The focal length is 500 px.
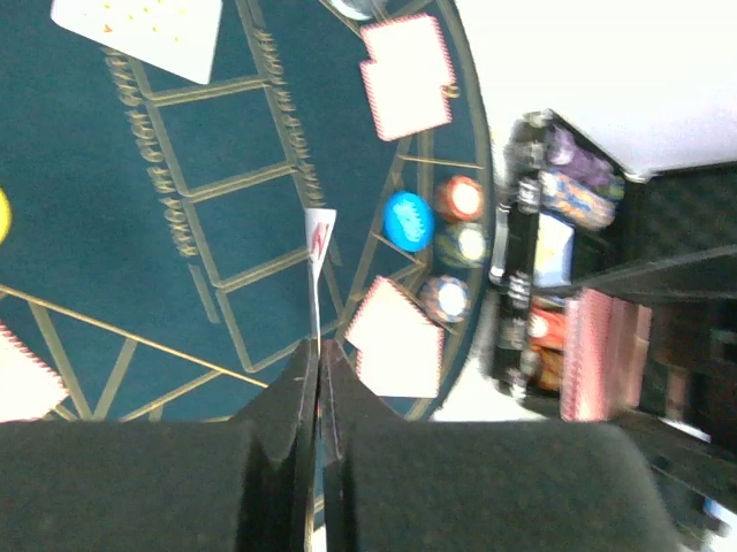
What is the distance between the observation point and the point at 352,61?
40.5 cm

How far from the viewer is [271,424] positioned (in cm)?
7.9

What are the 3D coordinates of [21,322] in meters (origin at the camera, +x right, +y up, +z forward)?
(-0.188, -0.025, 0.252)

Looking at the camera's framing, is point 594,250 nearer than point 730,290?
No

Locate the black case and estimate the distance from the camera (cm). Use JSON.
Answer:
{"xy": [713, 201], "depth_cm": 60.2}

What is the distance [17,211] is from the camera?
0.829 feet

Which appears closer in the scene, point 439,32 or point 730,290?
point 730,290

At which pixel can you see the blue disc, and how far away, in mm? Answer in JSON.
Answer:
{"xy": [407, 219], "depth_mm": 432}

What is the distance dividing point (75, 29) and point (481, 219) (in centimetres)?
37.4

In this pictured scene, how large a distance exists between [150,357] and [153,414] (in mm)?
36

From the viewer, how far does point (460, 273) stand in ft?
1.574

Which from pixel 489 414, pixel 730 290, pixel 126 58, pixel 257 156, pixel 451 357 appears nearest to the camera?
pixel 730 290

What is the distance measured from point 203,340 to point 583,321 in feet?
0.735

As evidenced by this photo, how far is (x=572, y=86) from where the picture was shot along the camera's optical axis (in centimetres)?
62.7

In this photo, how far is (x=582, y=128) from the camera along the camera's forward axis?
681 mm

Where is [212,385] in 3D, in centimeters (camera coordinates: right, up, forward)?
(-10.4, -7.3, 32.0)

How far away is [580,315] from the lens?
0.241m

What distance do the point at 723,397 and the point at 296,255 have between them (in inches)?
10.34

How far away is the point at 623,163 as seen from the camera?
0.674m
